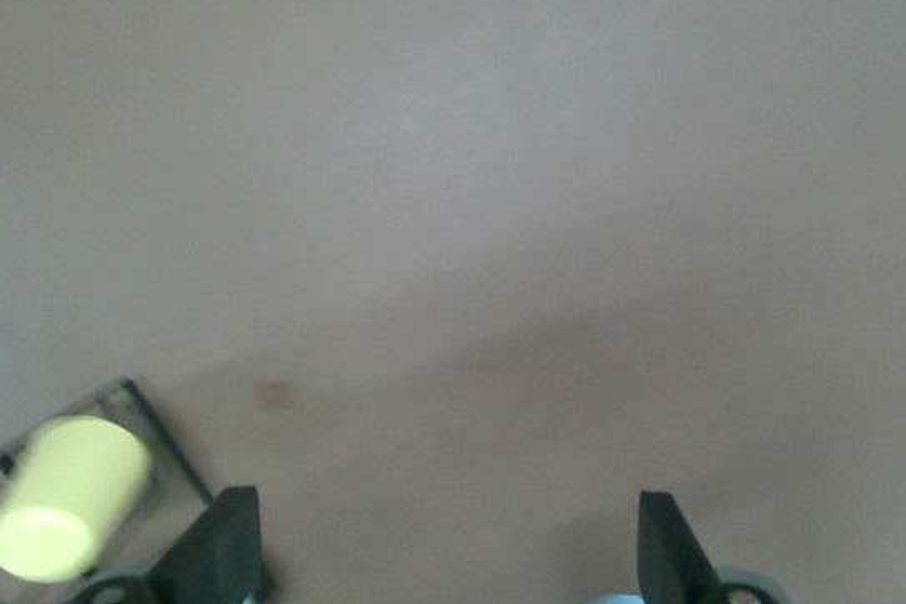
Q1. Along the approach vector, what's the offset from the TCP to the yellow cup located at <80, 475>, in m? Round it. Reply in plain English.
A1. The approach depth from the fingertips to the yellow cup located at <80, 475> is about 0.25 m.

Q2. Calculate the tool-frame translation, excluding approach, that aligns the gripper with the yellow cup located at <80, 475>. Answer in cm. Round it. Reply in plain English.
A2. In the gripper's frame, pointing the fingers straight at the yellow cup located at <80, 475> calls for a shift of 27 cm left and 11 cm down.

